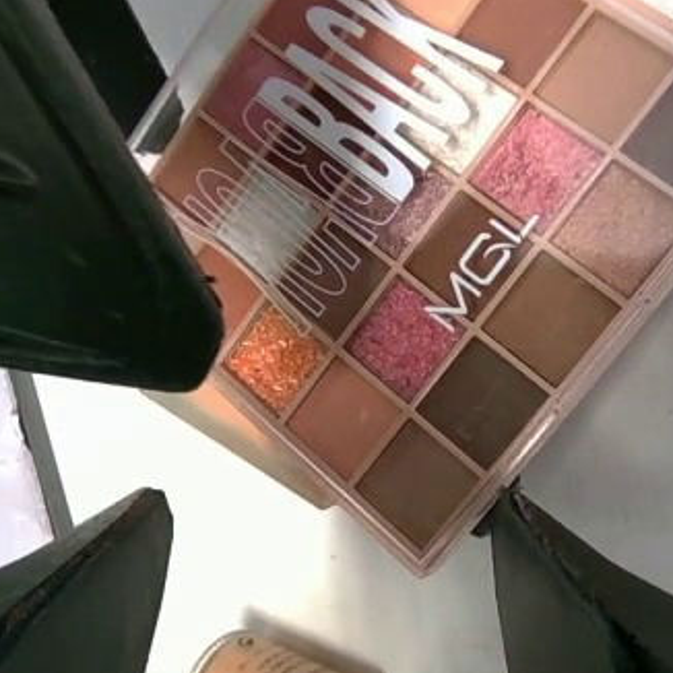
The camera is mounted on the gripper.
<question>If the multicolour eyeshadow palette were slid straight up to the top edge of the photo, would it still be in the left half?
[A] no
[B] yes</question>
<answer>[A]</answer>
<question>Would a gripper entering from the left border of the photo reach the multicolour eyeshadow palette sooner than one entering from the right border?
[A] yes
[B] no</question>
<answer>[B]</answer>
